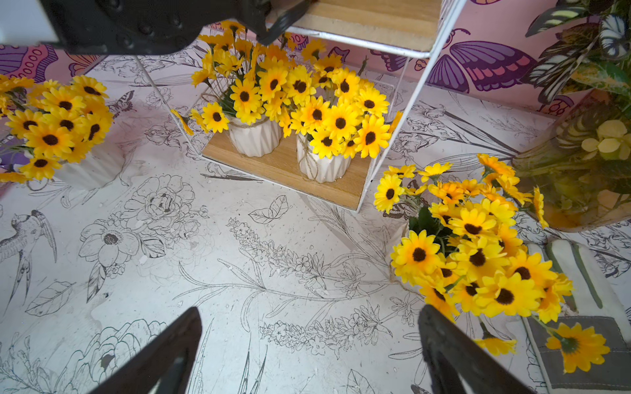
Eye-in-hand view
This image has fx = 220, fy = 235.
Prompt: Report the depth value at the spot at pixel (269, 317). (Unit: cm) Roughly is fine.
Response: ~29 centimetres

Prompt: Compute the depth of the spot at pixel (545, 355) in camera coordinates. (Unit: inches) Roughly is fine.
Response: ~11 inches

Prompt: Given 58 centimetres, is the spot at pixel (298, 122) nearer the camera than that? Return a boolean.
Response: true

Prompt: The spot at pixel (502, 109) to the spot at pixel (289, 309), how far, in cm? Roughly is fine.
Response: ~56 centimetres

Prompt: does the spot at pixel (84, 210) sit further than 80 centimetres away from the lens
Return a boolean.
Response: false

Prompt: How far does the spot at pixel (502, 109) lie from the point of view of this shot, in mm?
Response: ~467 millimetres

